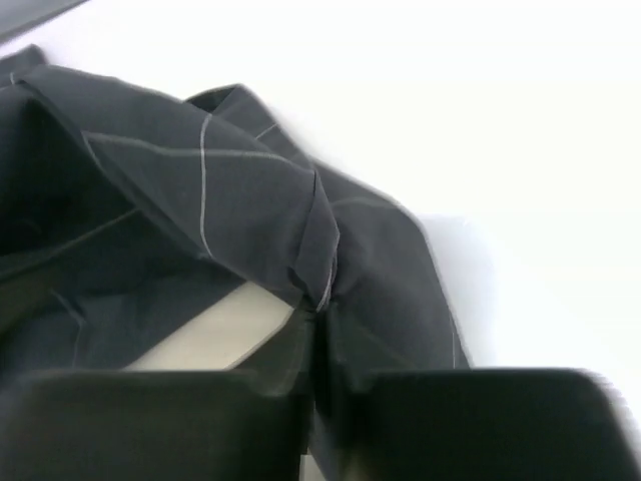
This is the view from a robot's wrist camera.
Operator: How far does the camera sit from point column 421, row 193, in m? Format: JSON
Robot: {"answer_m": 0.228}
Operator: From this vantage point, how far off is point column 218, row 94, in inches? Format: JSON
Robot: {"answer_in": 10.4}
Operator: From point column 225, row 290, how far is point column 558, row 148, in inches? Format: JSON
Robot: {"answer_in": 7.6}
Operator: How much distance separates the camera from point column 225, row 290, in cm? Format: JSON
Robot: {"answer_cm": 22.3}
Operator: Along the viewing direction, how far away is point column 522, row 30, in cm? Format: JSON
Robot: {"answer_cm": 21.5}
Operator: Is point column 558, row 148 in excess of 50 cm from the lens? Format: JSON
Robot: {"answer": false}
